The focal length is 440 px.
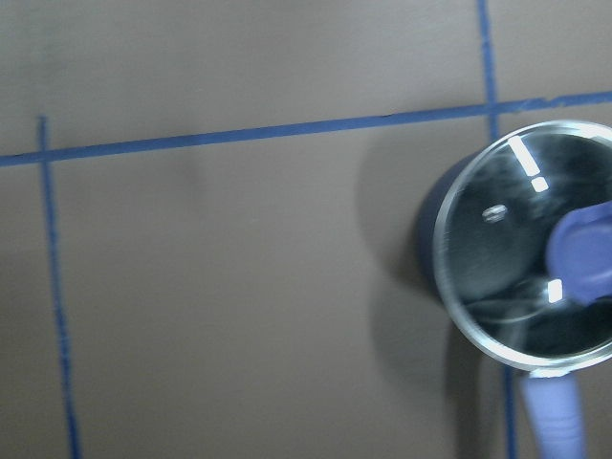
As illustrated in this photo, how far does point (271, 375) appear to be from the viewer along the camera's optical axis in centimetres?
40.5

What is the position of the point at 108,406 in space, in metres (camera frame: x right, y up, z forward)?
(-0.181, -0.160, 0.407)

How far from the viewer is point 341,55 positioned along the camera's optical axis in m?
0.397

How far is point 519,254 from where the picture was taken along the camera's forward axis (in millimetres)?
383

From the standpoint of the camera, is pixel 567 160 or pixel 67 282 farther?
pixel 67 282

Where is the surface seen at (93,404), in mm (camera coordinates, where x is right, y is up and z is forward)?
(-195, -158, 407)

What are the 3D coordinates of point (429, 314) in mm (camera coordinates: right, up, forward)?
(112, -74, 404)

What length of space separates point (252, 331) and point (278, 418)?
8.3 centimetres

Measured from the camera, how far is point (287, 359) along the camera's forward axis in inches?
15.94

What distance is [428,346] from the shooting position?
405 millimetres

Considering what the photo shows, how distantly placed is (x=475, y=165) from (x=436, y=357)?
7.14 inches

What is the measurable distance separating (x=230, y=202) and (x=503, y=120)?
0.837 ft

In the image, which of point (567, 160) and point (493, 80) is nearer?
point (567, 160)

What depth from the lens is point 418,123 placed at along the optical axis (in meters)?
0.399

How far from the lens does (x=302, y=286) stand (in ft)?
1.324

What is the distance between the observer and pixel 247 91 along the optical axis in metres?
0.398

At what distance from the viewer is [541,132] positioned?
1.071ft

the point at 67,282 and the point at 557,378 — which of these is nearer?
the point at 557,378

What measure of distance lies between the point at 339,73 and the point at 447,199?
0.158 m

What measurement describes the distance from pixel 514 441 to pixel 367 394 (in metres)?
0.142

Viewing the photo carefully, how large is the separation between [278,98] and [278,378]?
0.828ft
